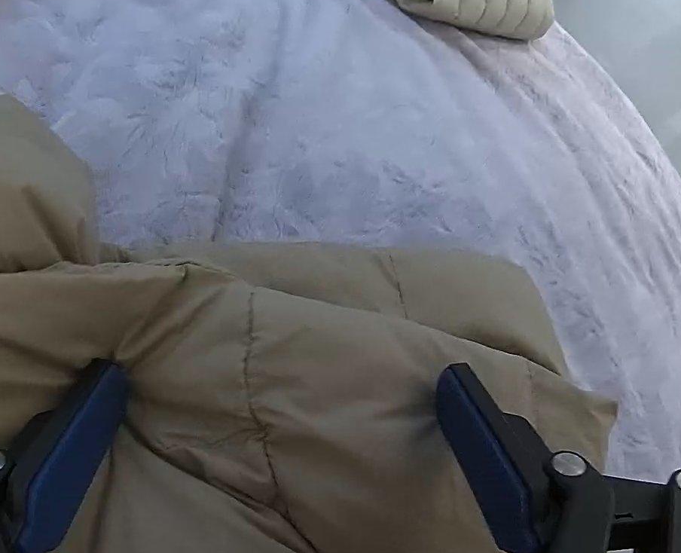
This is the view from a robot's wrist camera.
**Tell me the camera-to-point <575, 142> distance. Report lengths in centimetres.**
48.5 cm

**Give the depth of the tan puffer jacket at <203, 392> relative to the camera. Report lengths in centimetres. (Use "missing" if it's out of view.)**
12.4 cm

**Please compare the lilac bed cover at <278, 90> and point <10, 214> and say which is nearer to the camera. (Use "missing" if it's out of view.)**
point <10, 214>

